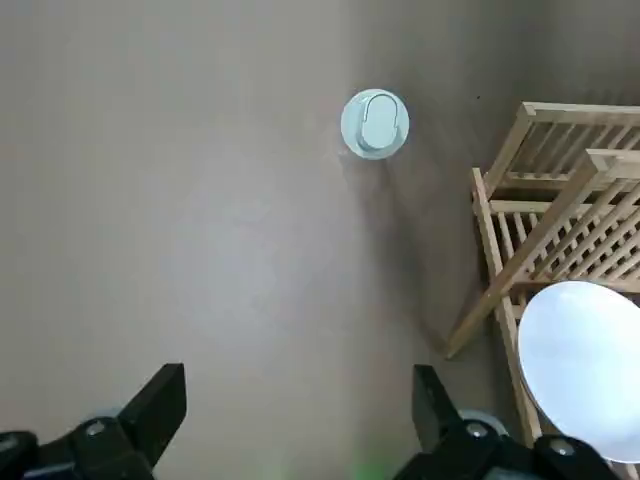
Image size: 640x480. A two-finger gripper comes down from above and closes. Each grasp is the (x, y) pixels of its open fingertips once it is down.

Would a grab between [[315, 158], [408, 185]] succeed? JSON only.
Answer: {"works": false, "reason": "misses"}

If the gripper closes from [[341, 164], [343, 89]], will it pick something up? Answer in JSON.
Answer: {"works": false, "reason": "slips"}

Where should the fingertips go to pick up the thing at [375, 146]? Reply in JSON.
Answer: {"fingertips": [[350, 85], [396, 164]]}

